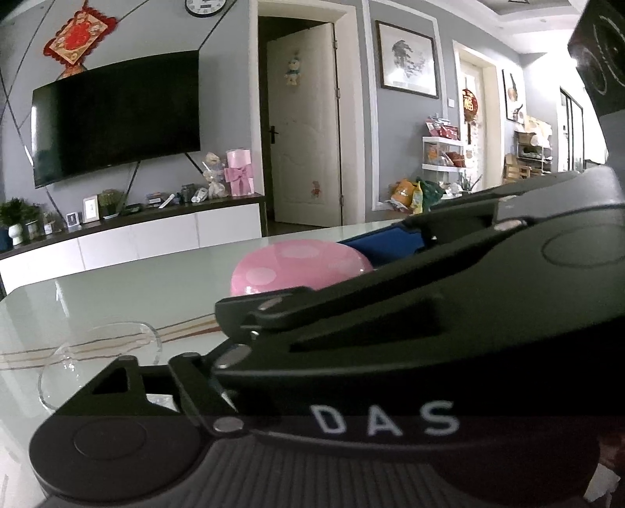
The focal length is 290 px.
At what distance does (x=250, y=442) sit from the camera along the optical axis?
53mm

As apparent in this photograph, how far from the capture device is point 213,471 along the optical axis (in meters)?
0.042

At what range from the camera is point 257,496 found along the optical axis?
0.042m

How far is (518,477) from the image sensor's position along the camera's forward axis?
0.033 metres

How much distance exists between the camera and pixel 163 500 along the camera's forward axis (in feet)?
0.113

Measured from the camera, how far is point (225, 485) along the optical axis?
40mm
